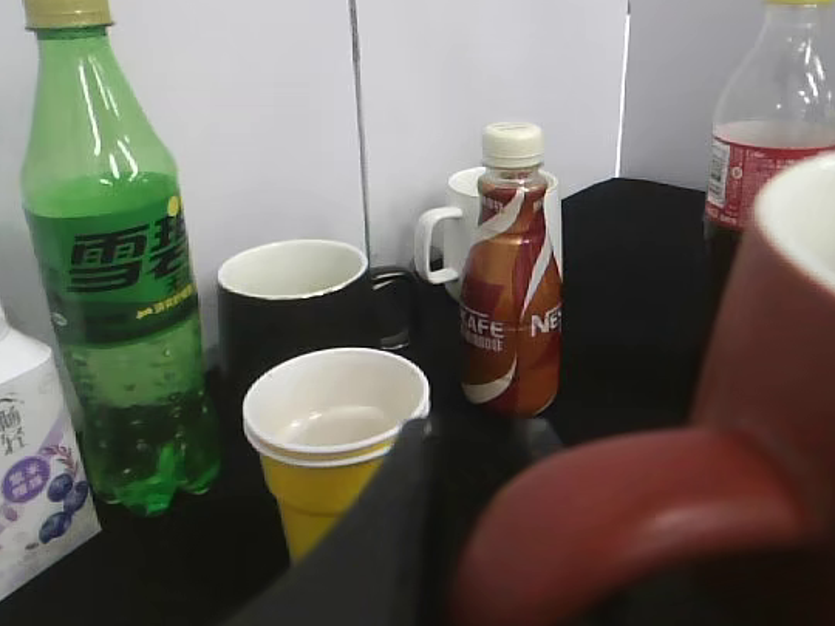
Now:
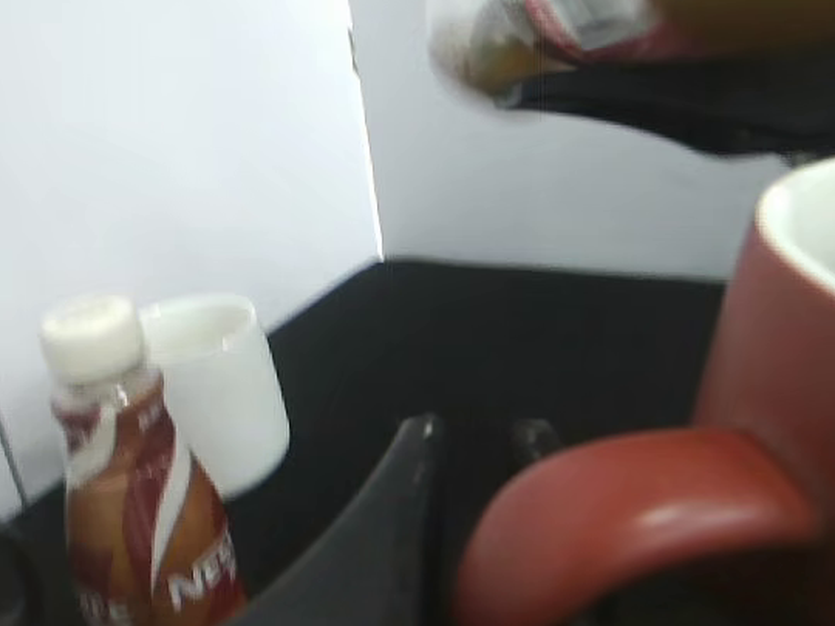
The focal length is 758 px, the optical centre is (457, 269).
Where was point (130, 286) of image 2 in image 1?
[451, 152]
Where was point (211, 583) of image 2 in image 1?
[551, 329]
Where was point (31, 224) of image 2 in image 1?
[405, 88]
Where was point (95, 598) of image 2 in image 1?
[480, 318]
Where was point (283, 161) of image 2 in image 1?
[562, 76]
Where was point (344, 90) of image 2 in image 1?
[616, 23]
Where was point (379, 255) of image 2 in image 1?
[615, 175]
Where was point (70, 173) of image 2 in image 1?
[432, 55]
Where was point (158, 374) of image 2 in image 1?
[546, 181]
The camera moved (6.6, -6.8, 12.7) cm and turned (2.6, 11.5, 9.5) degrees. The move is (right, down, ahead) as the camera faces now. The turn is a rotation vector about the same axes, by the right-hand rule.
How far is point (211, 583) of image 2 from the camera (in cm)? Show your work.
Match in image 1: (551, 329)
Lens distortion: small
Without the rotation = (551, 329) rotated by (-2.6, -11.5, -9.5) degrees = (410, 360)
Parallax in y = 360 - 583 = -223 px
Pixels from centre = 360 - 269 = 91 px
Depth = (focal length * move down - pixels from centre * move ahead) / parallax = (758 * (-6.8) - 91 * 12.7) / (-223) = (-5154.4 - 1155.7) / (-223) = -6310.1 / (-223) = 28.3 cm
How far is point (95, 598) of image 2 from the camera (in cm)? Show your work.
Match in image 1: (480, 318)
Lens distortion: small
Without the rotation = (480, 318) rotated by (-2.6, -11.5, -9.5) degrees = (338, 362)
Parallax in x = 338 - 95 = 243 px
Pixels from centre = 338 - 457 = -119 px
Depth = (focal length * move right - pixels from centre * move ahead) / parallax = (758 * 6.6 - (-119) * 12.7) / 243 = (5002.8 - (-1511.3)) / 243 = 6514.1 / 243 = 26.8 cm
